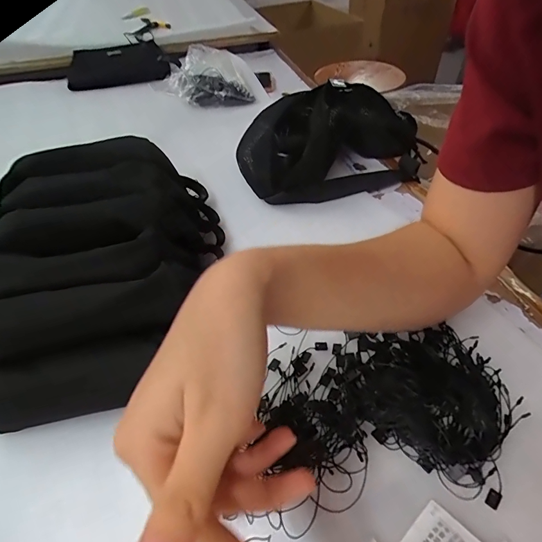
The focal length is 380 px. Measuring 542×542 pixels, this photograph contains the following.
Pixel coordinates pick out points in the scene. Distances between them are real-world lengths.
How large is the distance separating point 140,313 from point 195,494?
0.17 metres

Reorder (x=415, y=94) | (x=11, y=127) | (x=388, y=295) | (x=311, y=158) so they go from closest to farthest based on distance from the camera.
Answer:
(x=388, y=295)
(x=311, y=158)
(x=11, y=127)
(x=415, y=94)

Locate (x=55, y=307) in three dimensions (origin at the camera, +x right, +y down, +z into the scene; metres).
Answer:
(-0.158, 0.027, 0.277)

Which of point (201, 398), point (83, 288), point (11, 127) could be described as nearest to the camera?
point (201, 398)

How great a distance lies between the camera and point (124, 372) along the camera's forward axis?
0.27 meters

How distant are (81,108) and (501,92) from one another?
762mm

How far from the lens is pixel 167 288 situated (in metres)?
0.29

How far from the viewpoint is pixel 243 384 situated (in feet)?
0.50

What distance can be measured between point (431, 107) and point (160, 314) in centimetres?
111.4

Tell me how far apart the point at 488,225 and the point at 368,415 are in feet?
0.55

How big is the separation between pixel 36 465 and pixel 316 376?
20.8 cm

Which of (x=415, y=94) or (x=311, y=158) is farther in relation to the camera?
(x=415, y=94)

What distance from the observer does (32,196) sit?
1.121ft

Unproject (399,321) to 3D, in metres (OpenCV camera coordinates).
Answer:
(0.092, 0.036, 0.272)

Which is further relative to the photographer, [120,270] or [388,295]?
[120,270]

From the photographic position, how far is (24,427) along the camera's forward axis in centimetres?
27.3

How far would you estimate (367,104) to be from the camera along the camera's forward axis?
0.50 metres

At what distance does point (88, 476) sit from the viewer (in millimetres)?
253

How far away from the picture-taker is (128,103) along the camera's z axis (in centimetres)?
70.8

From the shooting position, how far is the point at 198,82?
0.63m

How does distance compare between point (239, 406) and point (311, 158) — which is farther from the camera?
point (311, 158)

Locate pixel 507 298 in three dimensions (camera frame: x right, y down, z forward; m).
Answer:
(0.222, 0.026, 0.356)

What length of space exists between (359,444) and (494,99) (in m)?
0.24
